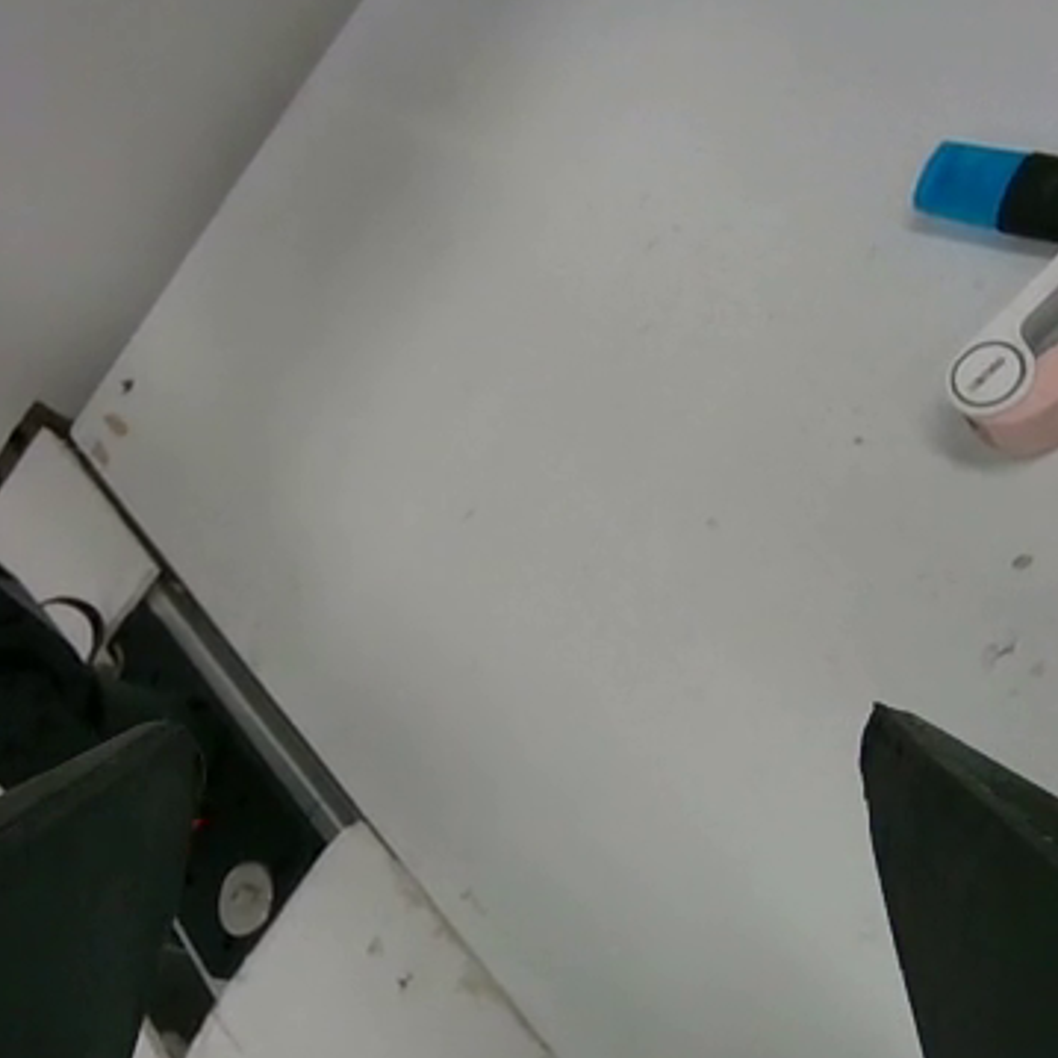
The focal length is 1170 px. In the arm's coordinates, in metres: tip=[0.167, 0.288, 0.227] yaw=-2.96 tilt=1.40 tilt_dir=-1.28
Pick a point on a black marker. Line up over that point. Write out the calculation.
Black marker: at (1018, 193)
Going straight down, the gripper lands at: (1000, 975)
Offset right in the picture: about 0.055 m
Offset up in the picture: about 0.223 m
Picture right, in the arm's axes = (cos(yaw), sin(yaw)) = (cos(-2.96), sin(-2.96)) = (-0.984, -0.181)
Picture up, in the arm's axes = (-sin(yaw), cos(yaw)) = (0.181, -0.984)
Move = offset right * picture right + offset up * picture up = 0.055 * (-0.984, -0.181) + 0.223 * (0.181, -0.984) = (-0.014, -0.229) m
Target = tip + move = (0.167, 0.288) + (-0.014, -0.229) = (0.153, 0.059) m
Length of the move = sqrt((-0.014)^2 + (-0.229)^2) = 0.229 m
Lined up to begin with (within 0.02 m)? 0.229 >= 0.02, so no
